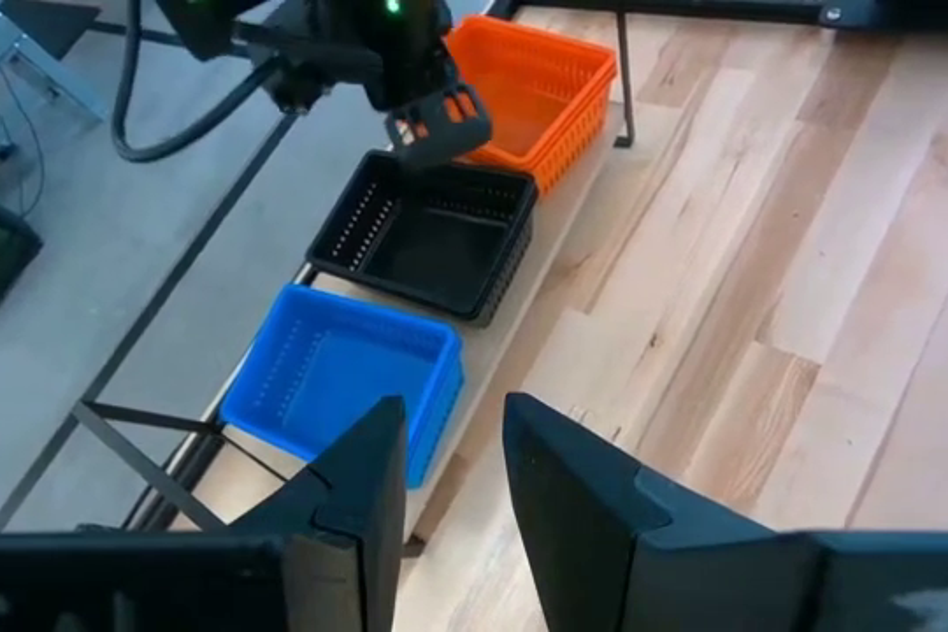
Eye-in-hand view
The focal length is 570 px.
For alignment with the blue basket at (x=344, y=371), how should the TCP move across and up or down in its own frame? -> 0.057 metres to the left and 0.141 metres down
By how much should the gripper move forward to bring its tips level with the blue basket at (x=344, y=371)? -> 0.325 metres
